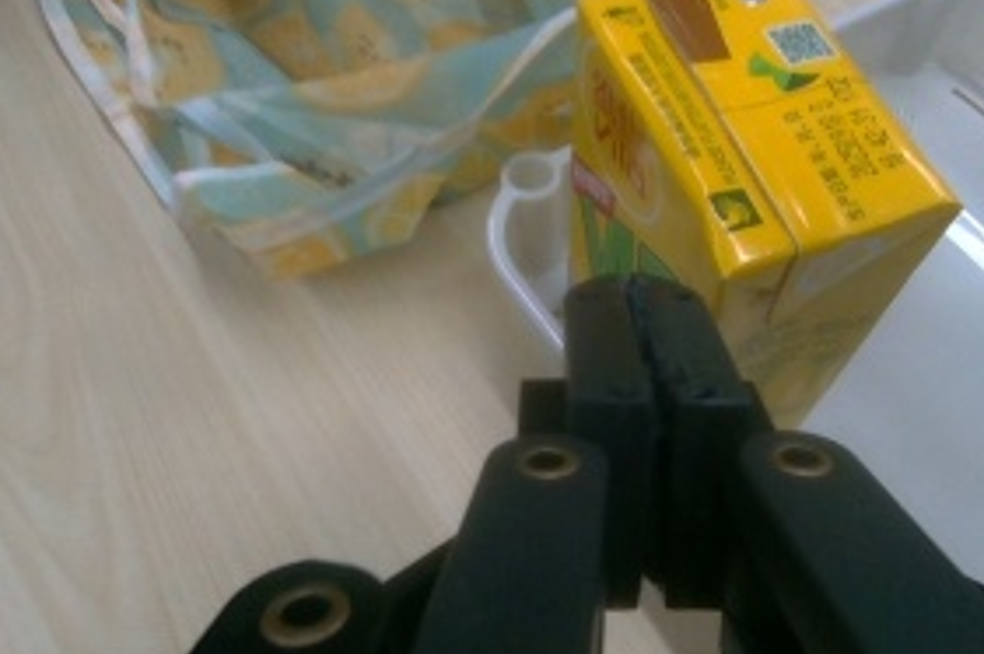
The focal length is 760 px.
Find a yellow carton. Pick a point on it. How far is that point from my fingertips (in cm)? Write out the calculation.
Where the fingertips would meet: pixel (615, 327), depth ≈ 11.2 cm
Yellow carton: pixel (761, 187), depth ≈ 11.5 cm
Ahead = object depth - fingertip depth = 11.5 - 11.2 = 0.3 cm
Right of the fingertips ≈ 2.2 cm
Down from the fingertips ≈ -2.1 cm
Distance = sqrt(ahead^2 + right^2 + down^2) = sqrt(0.3^2 + 2.2^2 + (-2.1)^2) = 3.1 cm
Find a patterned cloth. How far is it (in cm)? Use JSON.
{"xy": [306, 12], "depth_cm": 24.2}
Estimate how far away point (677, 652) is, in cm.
18.1
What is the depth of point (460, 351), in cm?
22.2
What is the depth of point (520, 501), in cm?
6.4
